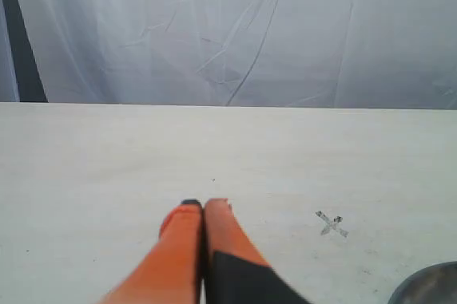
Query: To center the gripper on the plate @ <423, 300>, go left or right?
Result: right
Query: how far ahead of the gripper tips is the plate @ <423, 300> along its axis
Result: 15.6 cm
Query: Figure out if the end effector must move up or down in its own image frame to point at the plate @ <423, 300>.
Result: down
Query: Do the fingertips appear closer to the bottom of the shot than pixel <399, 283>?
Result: no
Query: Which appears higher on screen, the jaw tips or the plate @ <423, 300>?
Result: the jaw tips
